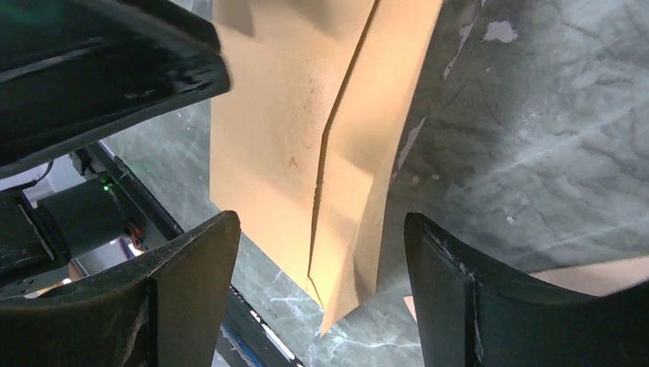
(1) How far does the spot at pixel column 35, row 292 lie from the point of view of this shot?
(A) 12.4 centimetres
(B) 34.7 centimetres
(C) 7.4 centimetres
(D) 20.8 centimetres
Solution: (B) 34.7 centimetres
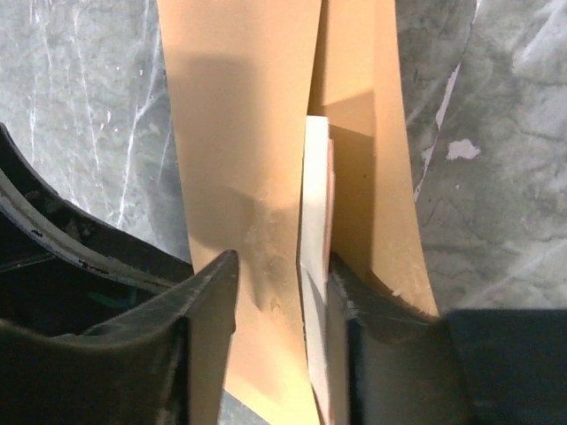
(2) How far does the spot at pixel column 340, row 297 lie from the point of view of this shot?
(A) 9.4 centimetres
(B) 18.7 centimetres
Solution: (A) 9.4 centimetres
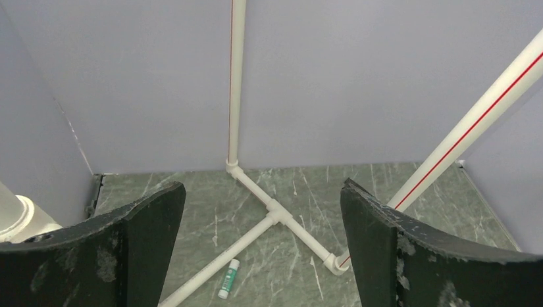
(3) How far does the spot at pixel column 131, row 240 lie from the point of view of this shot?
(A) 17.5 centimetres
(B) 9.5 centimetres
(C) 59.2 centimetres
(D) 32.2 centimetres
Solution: (B) 9.5 centimetres
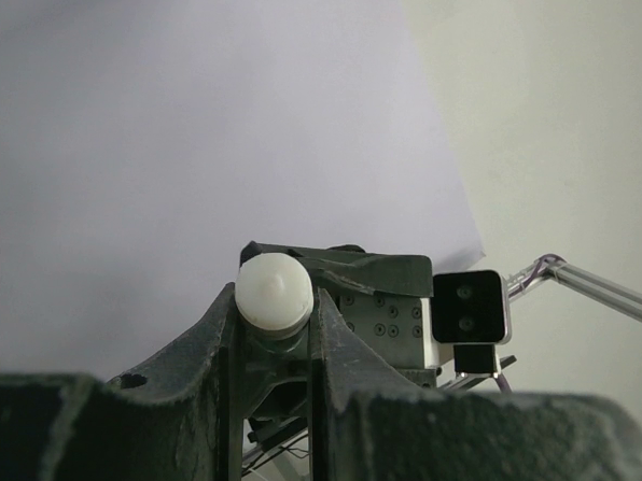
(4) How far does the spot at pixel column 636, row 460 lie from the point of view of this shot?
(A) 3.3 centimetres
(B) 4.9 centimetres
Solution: (A) 3.3 centimetres
